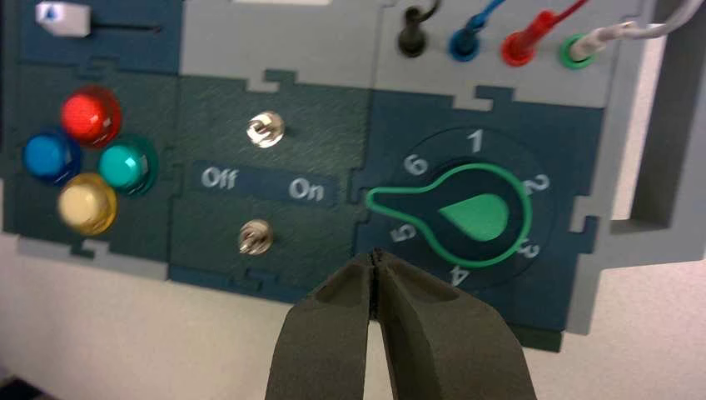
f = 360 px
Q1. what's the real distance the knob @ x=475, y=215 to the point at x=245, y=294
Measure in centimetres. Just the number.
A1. 12.1

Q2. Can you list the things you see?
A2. Coloured buttons, toggle switches, a dial, plugs with cables, a white slider, gripper fingers

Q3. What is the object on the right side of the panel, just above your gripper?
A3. A green rotary dial

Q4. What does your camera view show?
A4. Your dark gripper fingers are in front of a control panel with various switches, buttons and plugged-in cables, set on a pale surface.

